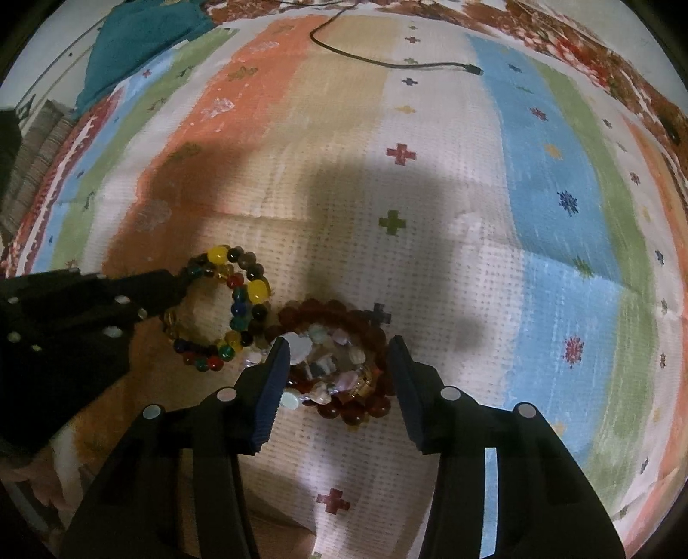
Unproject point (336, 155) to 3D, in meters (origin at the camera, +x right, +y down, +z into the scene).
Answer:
(-0.004, -0.090, 0.173)

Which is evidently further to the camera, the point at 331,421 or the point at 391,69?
the point at 391,69

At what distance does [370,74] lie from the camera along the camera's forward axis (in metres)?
0.20

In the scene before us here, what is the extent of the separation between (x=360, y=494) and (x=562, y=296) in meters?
0.17

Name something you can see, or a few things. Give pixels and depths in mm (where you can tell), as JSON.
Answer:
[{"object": "dark red bead bracelet", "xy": [326, 310]}, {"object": "striped rug", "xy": [550, 206], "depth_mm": 148}, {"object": "teal cloth", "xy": [142, 38]}, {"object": "pastel shell bracelet", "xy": [323, 366]}, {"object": "black cable", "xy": [397, 66]}]

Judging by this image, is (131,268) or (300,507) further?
(131,268)

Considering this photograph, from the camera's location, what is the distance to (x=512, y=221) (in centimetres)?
14.7

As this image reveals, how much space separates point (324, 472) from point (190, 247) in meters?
0.17

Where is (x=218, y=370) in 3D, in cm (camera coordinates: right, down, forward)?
(-7.6, 5.4, 14.1)

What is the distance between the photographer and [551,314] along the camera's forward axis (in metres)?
0.13

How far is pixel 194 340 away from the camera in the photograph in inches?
5.82

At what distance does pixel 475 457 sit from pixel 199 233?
0.20 meters

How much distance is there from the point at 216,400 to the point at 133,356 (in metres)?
0.13

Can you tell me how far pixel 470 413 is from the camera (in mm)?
66

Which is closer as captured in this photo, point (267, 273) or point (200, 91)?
point (267, 273)

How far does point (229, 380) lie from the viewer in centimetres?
13.9

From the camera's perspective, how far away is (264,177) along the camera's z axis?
175mm

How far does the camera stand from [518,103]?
0.18 meters
